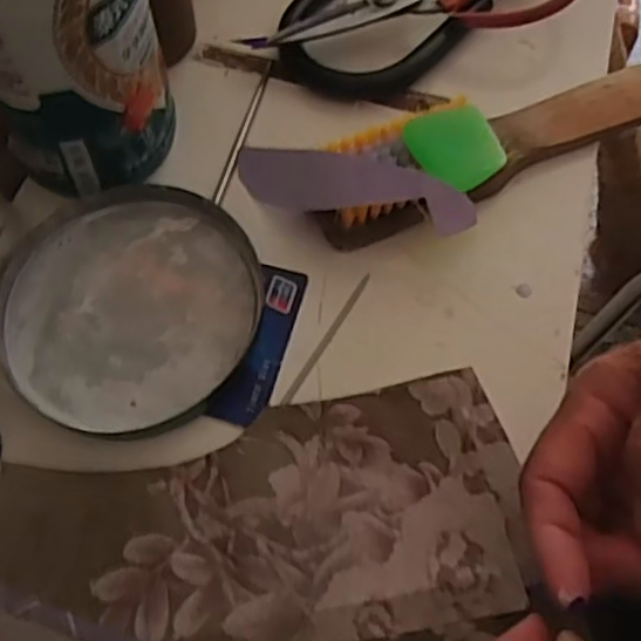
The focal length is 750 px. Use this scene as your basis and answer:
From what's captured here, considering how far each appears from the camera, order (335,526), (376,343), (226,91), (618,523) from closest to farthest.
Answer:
(618,523) < (335,526) < (376,343) < (226,91)

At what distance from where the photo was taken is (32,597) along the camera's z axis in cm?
30.1

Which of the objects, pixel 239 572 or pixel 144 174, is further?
pixel 144 174

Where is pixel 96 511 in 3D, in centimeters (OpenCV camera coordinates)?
(-9.4, 7.9, 32.4)

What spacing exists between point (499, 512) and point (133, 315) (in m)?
0.19

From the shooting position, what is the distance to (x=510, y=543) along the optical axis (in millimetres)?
338

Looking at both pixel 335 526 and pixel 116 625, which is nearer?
pixel 116 625

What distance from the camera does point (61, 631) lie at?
0.29 m

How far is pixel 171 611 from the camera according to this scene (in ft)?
0.99

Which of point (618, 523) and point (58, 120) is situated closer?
point (618, 523)

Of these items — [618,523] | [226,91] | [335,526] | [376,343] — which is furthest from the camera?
[226,91]

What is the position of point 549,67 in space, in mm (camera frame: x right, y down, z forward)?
(147, -164, 477)

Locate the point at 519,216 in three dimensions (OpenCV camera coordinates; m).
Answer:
(0.108, -0.058, 0.411)

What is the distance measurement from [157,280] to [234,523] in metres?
0.13

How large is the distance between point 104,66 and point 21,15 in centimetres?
4.6

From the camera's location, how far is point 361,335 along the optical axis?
0.38 metres

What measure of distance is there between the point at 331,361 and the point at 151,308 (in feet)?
0.30

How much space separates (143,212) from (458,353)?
17.8 cm

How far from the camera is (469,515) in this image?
0.34 m

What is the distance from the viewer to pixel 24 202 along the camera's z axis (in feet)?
1.28

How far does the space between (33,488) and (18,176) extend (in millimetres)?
166

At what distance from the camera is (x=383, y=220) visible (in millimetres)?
391

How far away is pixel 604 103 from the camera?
42.1cm
